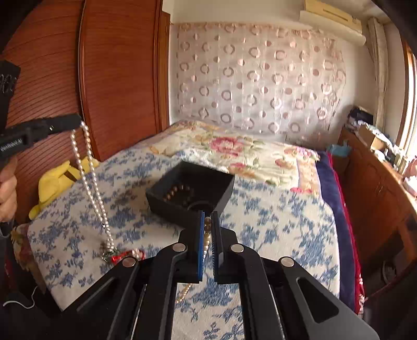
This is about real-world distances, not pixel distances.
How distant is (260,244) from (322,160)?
47.93 inches

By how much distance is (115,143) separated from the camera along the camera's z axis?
995 millimetres

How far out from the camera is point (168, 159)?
479 millimetres

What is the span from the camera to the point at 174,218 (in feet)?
0.899

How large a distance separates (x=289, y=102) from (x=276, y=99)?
16.2cm

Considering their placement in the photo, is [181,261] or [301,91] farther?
[301,91]

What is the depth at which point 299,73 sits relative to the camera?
4.552 feet

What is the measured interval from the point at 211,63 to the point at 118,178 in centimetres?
200.9

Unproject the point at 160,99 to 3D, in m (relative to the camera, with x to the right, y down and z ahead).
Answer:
(-0.432, -0.697, 1.302)

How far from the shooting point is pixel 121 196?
337 mm

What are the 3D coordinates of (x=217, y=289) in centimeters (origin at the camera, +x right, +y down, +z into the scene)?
(1.4, 16.3, 19.0)

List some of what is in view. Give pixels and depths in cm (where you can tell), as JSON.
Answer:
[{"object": "dark bead bracelet", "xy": [179, 189]}, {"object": "blue floral quilt", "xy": [274, 222], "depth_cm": 29.3}]

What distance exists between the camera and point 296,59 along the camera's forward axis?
1.306 meters

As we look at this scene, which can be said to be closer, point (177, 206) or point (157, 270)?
point (157, 270)

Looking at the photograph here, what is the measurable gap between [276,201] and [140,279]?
13.33 inches

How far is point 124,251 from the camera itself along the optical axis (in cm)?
22.9

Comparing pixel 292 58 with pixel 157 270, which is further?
pixel 292 58

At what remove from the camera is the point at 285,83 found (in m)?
1.540
